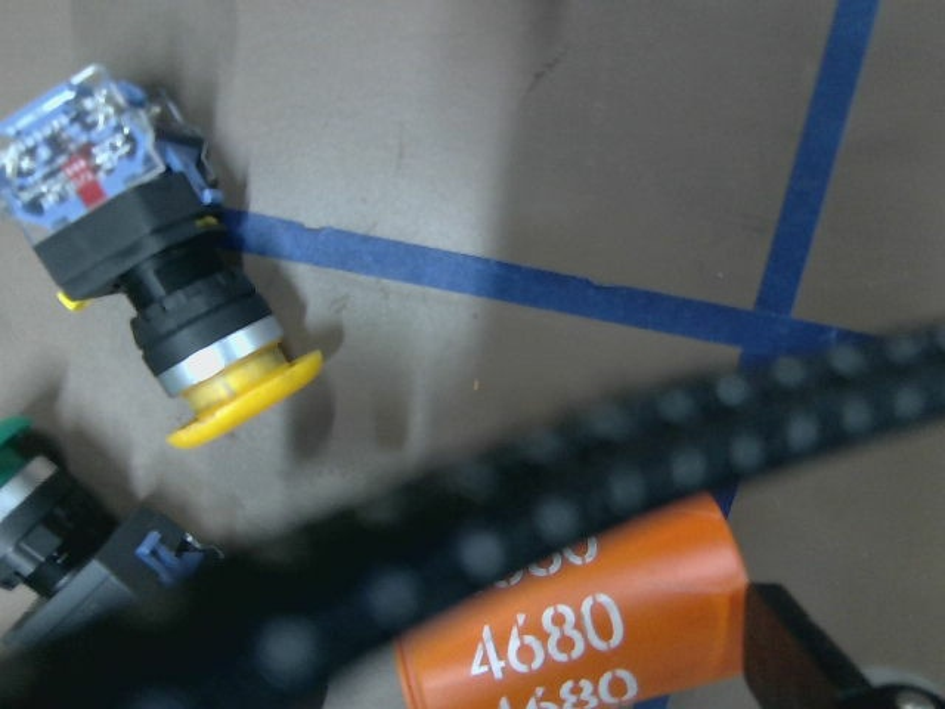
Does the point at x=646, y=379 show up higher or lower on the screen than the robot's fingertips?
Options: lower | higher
higher
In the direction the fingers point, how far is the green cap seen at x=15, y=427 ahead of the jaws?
0.7 cm.
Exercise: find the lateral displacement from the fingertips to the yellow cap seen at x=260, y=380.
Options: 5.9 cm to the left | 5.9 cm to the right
5.9 cm to the left
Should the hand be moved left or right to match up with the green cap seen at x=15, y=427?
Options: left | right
left
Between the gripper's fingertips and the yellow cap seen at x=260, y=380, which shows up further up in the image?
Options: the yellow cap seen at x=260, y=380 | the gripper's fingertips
the yellow cap seen at x=260, y=380
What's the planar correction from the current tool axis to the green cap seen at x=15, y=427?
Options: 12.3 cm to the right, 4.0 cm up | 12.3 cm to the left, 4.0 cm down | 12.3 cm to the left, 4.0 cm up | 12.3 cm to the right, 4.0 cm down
12.3 cm to the left, 4.0 cm up
